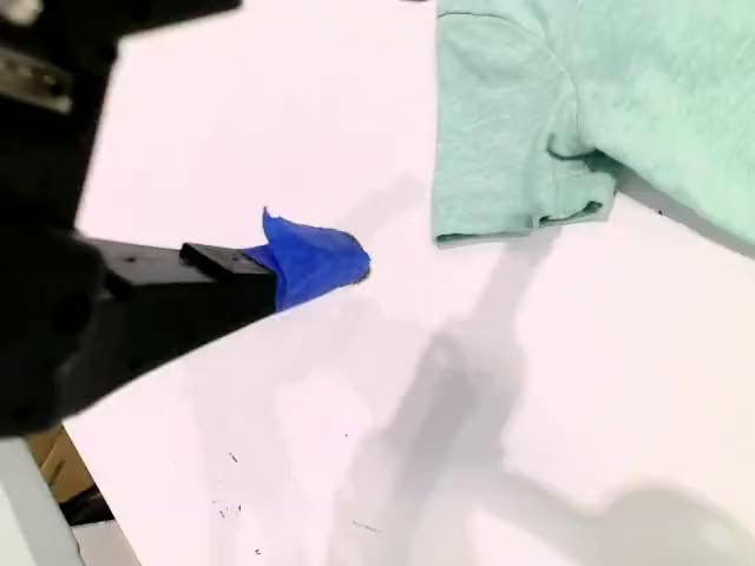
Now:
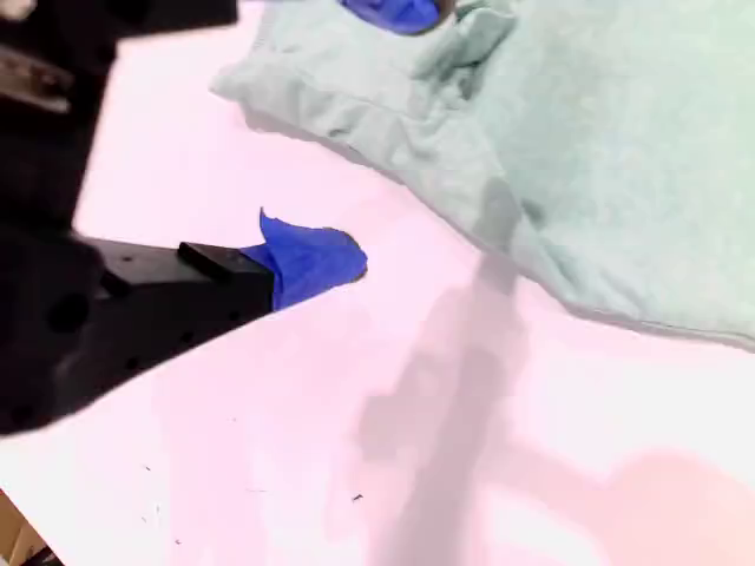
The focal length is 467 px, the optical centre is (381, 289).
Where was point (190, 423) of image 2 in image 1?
[276, 410]
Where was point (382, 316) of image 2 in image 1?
[586, 351]
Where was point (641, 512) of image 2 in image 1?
out of view
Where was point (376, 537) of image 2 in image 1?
out of view
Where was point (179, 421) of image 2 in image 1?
[262, 404]
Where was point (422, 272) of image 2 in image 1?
[665, 308]
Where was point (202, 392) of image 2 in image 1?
[297, 378]
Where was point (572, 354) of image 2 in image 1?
out of view
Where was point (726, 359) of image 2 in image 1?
out of view
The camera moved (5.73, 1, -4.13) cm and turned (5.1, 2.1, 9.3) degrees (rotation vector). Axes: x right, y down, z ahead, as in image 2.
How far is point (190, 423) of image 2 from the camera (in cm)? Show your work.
Match in image 1: (276, 410)
Lens distortion: small
Corrected for the turn = (276, 410) rotated by (-5.1, -2.1, -9.3) degrees = (280, 474)
Parallax in x = 280 - 190 = 90 px
Pixels from centre = 280 - 381 = -101 px
Depth = (focal length · move right - pixels from centre · move ahead) / parallax = (467 · 5.73 - (-101) · (-4.13)) / 90 = (2675.91 - 417.13) / 90 = 2258.78 / 90 = 25.1 cm
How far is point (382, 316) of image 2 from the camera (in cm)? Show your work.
Match in image 1: (586, 351)
Lens distortion: small
Corrected for the turn = (586, 351) rotated by (-5.1, -2.1, -9.3) degrees = (579, 360)
Parallax in x = 579 - 382 = 197 px
Pixels from centre = 579 - 381 = 198 px
Depth = (focal length · move right - pixels from centre · move ahead) / parallax = (467 · 5.73 - 198 · (-4.13)) / 197 = (2675.91 - (-817.74)) / 197 = 3493.65 / 197 = 17.7 cm
